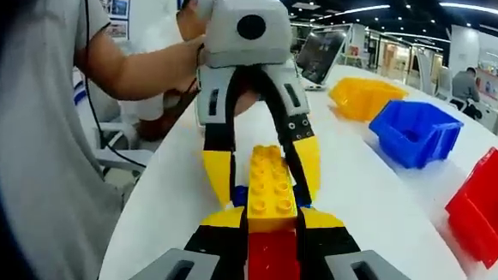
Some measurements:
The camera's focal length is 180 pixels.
1. Would panning the wrist camera slightly right bring the blue bin at <417, 133> nearer the image centre?
yes
2. Would the laptop at <325, 43> be cut away before the middle if you cropped the photo bit by bit from its right side?
yes
3. Reading the photo right to left like a line of Arabic text, do you come to the laptop at <325, 43> before or after the photo's centre?
before
